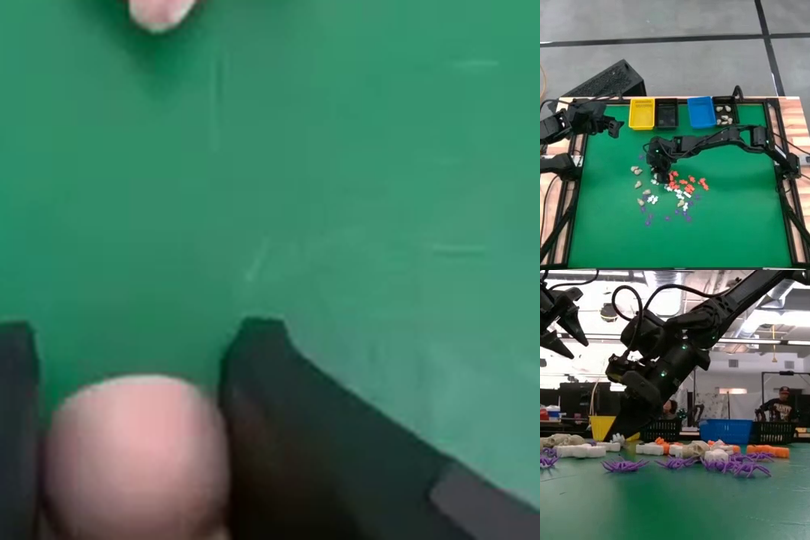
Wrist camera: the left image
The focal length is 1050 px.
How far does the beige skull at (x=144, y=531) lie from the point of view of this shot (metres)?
0.085

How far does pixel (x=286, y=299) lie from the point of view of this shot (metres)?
0.100

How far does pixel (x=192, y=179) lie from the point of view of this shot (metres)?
0.100

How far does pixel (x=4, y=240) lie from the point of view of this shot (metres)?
0.097

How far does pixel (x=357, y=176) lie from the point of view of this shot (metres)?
0.104

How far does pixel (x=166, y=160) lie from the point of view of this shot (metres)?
0.100

